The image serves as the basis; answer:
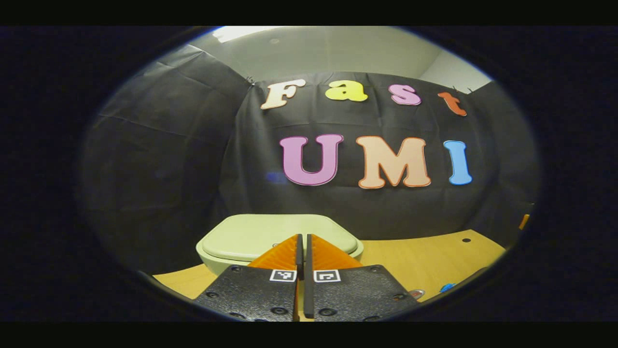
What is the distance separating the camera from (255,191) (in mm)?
822

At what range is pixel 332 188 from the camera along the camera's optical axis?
0.697 meters

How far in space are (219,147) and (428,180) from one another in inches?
42.66

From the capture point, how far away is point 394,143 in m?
0.599

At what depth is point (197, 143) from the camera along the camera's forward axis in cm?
56.4

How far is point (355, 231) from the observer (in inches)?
26.87

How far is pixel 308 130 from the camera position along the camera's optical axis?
725 millimetres

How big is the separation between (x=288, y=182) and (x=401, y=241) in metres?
0.682

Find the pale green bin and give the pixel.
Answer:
(241, 239)

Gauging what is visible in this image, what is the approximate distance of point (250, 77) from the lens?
96.7cm

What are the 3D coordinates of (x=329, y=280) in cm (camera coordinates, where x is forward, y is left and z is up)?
(6.3, -1.1, -6.4)

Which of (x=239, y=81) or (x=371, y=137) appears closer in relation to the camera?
(x=371, y=137)

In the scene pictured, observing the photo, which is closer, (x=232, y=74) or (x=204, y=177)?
(x=204, y=177)

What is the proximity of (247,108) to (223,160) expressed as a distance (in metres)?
0.435

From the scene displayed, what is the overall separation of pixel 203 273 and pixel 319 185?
64.7 cm

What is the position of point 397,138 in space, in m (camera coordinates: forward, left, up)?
(0.599, -0.405, 0.192)

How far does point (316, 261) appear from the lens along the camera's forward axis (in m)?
0.092

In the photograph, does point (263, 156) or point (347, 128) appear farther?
point (263, 156)
